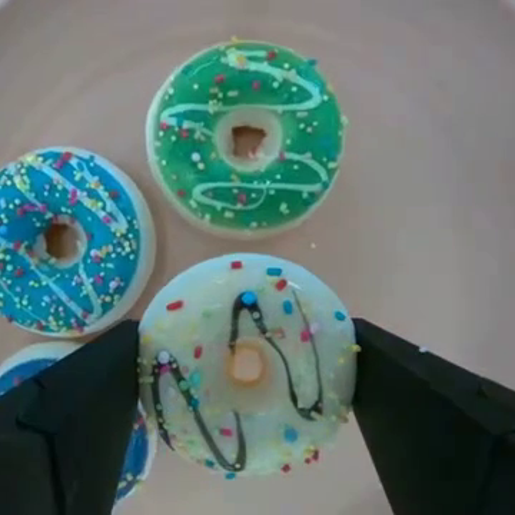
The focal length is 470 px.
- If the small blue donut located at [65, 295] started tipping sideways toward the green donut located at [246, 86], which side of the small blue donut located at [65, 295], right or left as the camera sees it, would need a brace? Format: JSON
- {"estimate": "right"}
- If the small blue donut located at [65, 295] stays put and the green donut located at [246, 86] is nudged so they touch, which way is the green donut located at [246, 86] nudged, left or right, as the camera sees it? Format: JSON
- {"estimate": "left"}
